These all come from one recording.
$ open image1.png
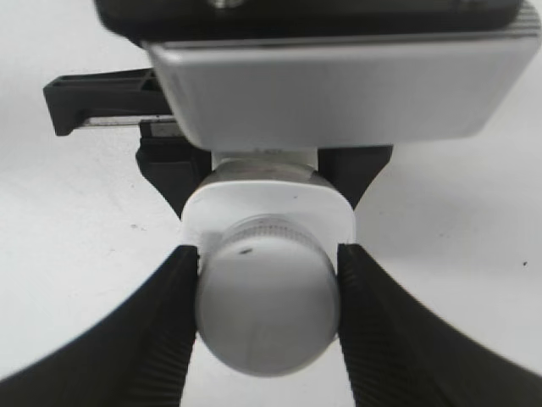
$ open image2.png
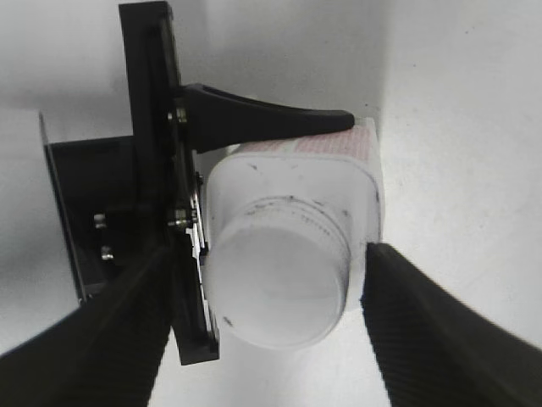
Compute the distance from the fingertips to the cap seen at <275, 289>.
1.4 cm
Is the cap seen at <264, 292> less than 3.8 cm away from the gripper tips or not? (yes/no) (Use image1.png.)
yes
